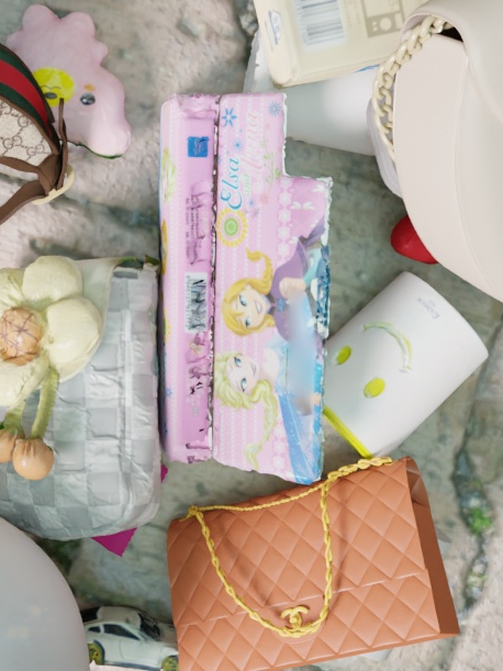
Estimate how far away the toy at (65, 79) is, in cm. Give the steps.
Opposite edges: (31, 5), (126, 151)
Actual span ~ 11.1 cm
Span in the image = sqrt((126 - 31)**2 + (151 - 5)**2) = 174 px
Focal length ~ 1010 px
Depth = focal length * actual span / span in the image = 1010 * 11.1 / 174 = 64.4 cm
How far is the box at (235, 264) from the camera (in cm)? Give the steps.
Opposite edges: (244, 94), (244, 469)
Actual span ~ 22.9 cm
Span in the image = 469 - 94 = 375 px
Depth = focal length * actual span / span in the image = 1010 * 22.9 / 375 = 61.7 cm
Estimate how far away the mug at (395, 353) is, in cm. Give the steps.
Opposite edges: (451, 305), (331, 425)
Actual span ~ 11.2 cm
Span in the image = sqrt((451 - 331)**2 + (425 - 305)**2) = 170 px
Depth = focal length * actual span / span in the image = 1010 * 11.2 / 170 = 66.5 cm
